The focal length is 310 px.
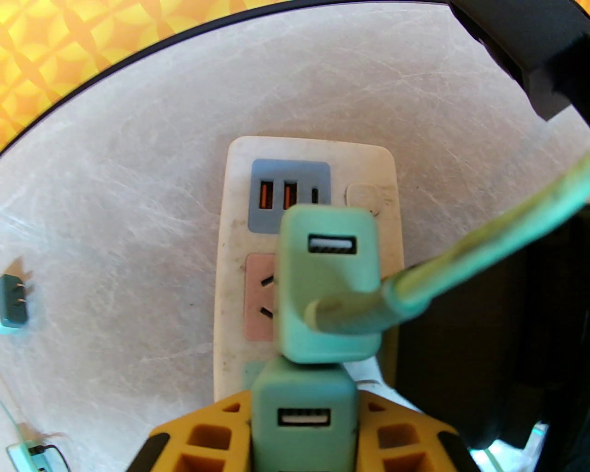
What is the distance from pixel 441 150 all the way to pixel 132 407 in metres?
0.245

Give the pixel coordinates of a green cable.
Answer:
(461, 256)

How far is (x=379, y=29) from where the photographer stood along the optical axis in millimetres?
201

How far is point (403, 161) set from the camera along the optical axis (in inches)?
6.61

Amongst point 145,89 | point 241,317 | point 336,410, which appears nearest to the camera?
point 336,410

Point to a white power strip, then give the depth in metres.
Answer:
(229, 257), 0.119 metres

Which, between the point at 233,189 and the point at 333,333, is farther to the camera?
the point at 233,189

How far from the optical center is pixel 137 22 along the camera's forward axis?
200 mm

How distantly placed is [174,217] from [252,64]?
5.00 inches

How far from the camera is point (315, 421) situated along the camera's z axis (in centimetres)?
6.5

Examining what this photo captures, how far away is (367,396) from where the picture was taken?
81 millimetres

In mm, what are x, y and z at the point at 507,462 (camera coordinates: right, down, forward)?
(133, 135, 114)

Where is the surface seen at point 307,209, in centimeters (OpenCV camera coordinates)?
(0.4, -0.9, 7.9)

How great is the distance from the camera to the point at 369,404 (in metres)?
0.077

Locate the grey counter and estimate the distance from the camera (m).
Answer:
(115, 185), 0.184 m

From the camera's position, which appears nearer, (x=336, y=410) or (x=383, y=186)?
(x=336, y=410)

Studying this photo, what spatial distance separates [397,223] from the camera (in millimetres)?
132

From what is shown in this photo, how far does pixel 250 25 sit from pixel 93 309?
0.841 ft

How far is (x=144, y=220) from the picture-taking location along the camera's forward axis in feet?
0.571

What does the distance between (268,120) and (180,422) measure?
17.1cm
